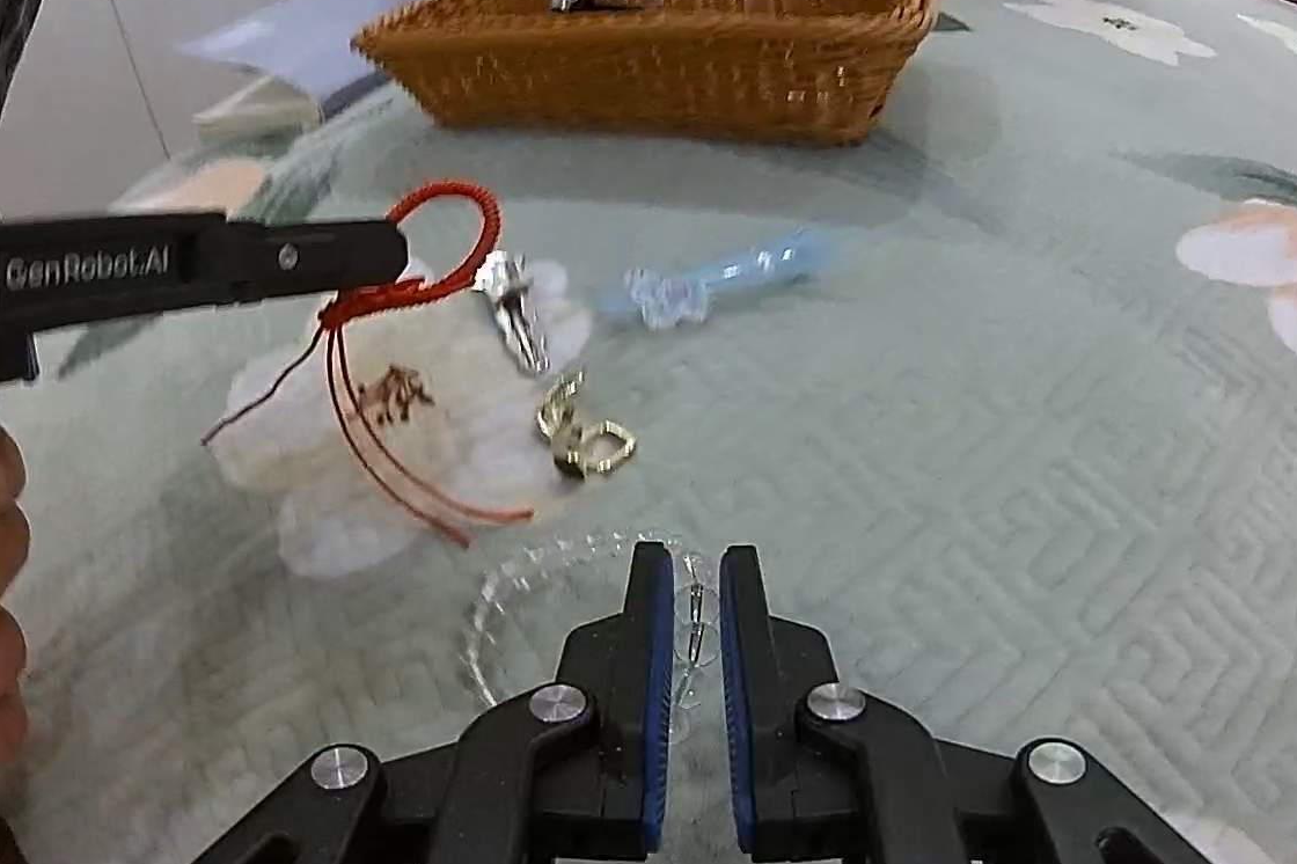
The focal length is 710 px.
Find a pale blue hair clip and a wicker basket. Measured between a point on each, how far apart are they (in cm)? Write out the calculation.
Pale blue hair clip: at (658, 299), depth ≈ 22.1 cm
Wicker basket: at (742, 43), depth ≈ 25.1 cm
Difference across the image ≈ 10.8 cm
Depth difference = 25.1 − 22.1 = 3.0 cm
Total distance = √(difference across the image² + depth difference²) = √(10.8² + 3.0²) = 11.2 cm
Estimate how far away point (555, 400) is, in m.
0.196
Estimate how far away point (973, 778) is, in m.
0.068
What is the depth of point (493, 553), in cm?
16.1
